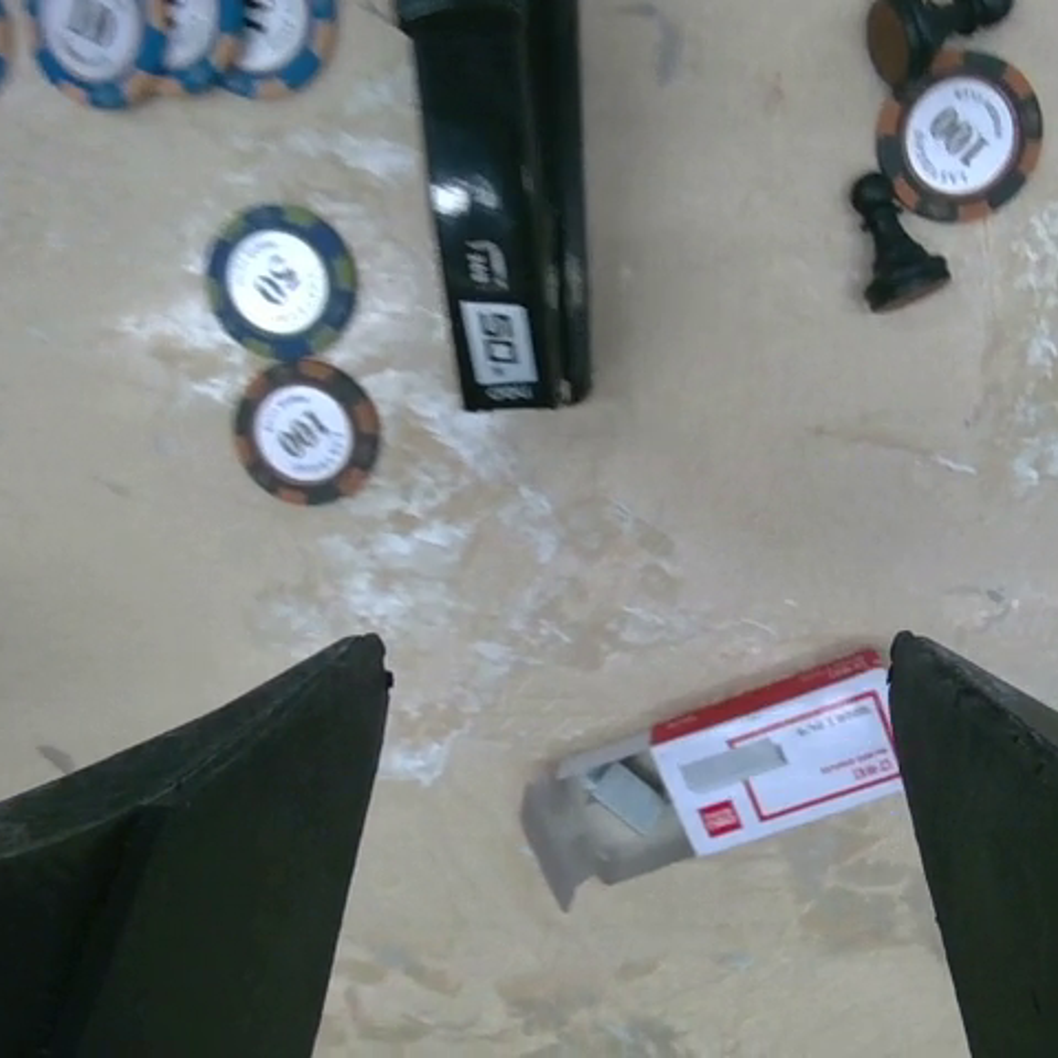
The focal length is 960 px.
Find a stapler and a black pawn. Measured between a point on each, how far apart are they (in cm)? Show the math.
Stapler: at (508, 199), depth ≈ 20.1 cm
Black pawn: at (893, 254), depth ≈ 23.1 cm
Difference across the image ≈ 8.9 cm
Depth difference = 23.1 − 20.1 = 3.0 cm
Distance = √(difference across the image² + depth difference²) = √(8.9² + 3.0²) = 9.4 cm
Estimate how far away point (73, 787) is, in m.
0.09
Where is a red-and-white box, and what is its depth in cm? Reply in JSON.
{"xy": [783, 761], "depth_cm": 26.3}
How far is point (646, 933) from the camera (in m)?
0.30
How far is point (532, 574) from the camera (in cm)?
26.9
